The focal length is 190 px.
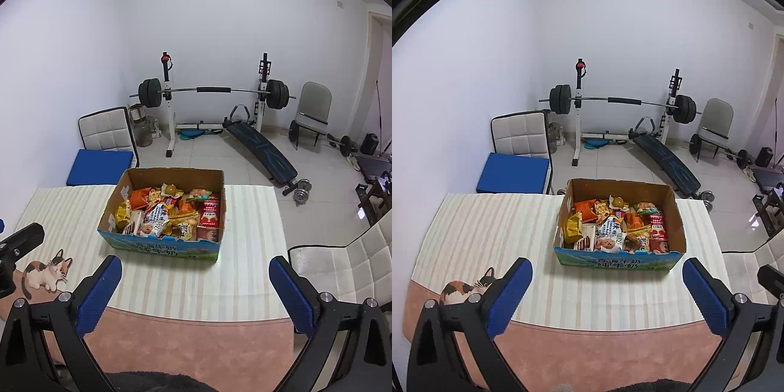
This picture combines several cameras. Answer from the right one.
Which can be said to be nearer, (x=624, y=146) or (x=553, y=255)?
(x=553, y=255)

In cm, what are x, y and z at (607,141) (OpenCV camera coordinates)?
(23.3, -67.8, 222.9)

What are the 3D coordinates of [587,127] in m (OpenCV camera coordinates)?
(-0.020, -0.849, 2.190)

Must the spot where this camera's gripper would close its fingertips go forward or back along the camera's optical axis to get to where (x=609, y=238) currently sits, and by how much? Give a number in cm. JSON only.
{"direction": "forward", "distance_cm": 34.8}

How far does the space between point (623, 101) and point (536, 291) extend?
69.40 inches

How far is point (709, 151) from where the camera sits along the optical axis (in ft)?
7.253

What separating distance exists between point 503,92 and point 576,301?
1.424 meters

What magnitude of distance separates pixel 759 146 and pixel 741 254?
244.1cm

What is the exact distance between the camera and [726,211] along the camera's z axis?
148.8 centimetres

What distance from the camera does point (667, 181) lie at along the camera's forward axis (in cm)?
177.5

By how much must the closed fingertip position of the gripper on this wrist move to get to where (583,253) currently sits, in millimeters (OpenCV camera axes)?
(-23, 93, 290)

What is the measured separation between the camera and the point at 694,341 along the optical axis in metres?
0.334

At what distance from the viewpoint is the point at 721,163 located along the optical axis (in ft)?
6.763

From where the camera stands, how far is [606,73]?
166.9cm

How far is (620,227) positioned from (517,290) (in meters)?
0.461

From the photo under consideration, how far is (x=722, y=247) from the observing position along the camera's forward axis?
1.232 m

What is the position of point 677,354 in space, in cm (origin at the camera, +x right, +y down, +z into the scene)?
(23.2, 43.1, 31.8)

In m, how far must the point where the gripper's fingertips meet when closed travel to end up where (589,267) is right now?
0.392

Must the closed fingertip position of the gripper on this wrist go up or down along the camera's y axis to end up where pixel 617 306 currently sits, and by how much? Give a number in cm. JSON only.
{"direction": "down", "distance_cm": 24.5}

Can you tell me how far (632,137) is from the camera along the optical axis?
200.2 cm

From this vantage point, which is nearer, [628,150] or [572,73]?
[572,73]

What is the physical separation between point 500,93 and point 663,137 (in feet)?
5.604

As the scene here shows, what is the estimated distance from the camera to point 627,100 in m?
1.630

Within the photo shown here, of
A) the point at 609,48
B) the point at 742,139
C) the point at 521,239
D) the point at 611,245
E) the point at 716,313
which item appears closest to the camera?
the point at 716,313

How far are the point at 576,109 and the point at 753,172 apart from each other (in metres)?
2.535

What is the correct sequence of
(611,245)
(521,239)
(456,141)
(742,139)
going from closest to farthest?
(611,245)
(521,239)
(456,141)
(742,139)

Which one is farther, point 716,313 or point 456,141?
point 456,141
